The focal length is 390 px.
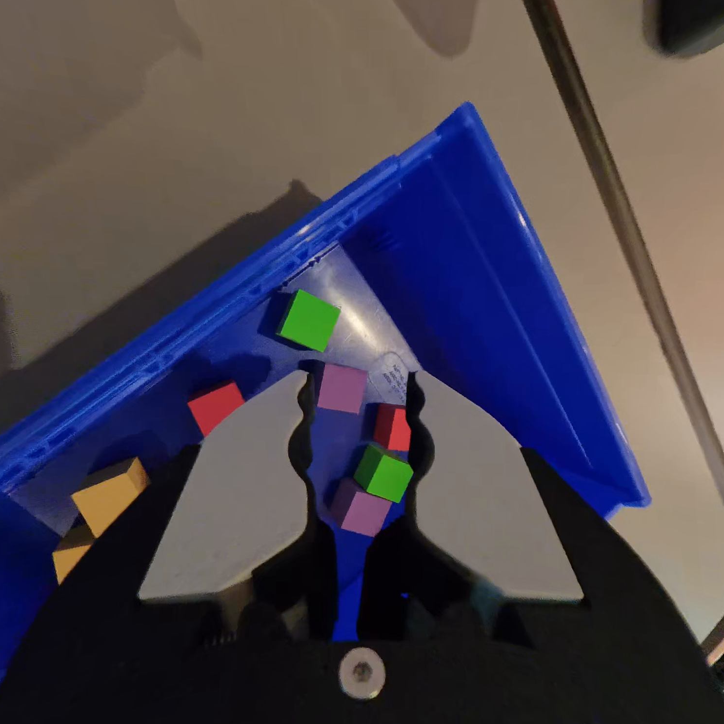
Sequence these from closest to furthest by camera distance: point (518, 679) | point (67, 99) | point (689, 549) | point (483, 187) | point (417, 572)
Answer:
point (518, 679) → point (417, 572) → point (483, 187) → point (67, 99) → point (689, 549)

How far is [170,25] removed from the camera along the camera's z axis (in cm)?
20.4

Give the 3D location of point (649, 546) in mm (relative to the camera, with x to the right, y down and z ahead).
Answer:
(283, 183, 368)

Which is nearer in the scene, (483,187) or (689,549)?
(483,187)

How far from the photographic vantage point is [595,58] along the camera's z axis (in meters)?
0.290

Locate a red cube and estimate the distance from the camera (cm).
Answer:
(215, 403), 19.5 cm

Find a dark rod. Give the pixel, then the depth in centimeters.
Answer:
[603,178], 30.3 centimeters

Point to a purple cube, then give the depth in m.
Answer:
[342, 387], 0.218 m

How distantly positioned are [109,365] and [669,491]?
46.8cm

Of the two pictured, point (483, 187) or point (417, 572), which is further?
point (483, 187)

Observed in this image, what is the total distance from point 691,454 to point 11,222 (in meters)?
0.537

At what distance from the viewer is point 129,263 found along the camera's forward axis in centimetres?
20.4

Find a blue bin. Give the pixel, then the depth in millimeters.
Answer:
(502, 299), 193 millimeters

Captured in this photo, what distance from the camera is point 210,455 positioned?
0.088 meters

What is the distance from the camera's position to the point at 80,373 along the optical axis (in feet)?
0.653

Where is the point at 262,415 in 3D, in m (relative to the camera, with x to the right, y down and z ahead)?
(-0.026, 0.015, 0.103)

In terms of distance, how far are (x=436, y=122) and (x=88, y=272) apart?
21.2cm

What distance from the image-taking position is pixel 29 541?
192mm

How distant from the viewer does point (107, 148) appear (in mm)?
198

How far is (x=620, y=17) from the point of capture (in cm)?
29.4

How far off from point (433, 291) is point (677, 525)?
37.6 centimetres

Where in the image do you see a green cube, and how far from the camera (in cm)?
[384, 472], 23.1 cm
